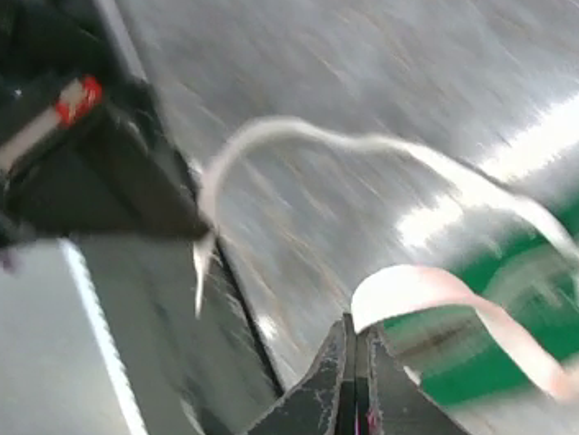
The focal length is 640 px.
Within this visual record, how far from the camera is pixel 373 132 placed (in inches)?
14.33

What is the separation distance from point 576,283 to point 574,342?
0.103 ft

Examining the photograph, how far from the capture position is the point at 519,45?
1.039 ft

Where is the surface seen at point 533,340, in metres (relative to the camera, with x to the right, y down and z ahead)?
(0.103, 0.052, 0.259)

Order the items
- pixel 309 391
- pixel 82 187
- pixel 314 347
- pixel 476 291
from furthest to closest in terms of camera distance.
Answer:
pixel 314 347 > pixel 82 187 > pixel 476 291 > pixel 309 391

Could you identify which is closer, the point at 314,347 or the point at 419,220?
the point at 419,220

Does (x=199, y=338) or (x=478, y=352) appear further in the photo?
(x=199, y=338)

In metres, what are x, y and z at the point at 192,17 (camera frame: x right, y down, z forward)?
(-0.064, -0.135, 0.450)

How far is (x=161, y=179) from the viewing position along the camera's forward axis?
1.010 ft

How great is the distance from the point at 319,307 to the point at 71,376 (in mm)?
229

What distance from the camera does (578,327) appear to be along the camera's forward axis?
0.250 meters

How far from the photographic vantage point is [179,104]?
0.454 m

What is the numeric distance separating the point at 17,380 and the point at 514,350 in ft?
1.400

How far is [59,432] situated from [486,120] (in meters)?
0.395

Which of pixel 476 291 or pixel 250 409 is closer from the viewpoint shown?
pixel 476 291

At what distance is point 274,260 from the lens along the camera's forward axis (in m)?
0.400

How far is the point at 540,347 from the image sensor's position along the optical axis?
0.259 meters

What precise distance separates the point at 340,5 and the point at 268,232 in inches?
5.59

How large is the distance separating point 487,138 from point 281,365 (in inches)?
7.22

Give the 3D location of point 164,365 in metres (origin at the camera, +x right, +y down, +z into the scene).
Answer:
(-0.084, 0.101, 0.446)

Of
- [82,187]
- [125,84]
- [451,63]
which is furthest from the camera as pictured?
[125,84]

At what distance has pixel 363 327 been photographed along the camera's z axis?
0.139 m

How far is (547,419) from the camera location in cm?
29.8
